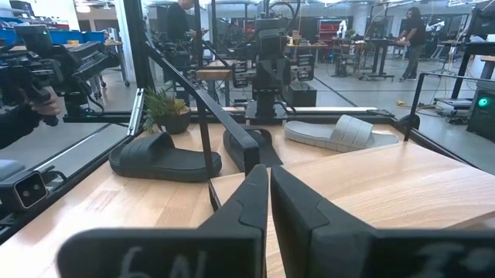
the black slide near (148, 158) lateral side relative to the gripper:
Left
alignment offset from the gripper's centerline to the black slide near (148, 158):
Left by 187 millimeters; down by 138 millimeters
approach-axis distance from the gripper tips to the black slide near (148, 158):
317 millimeters
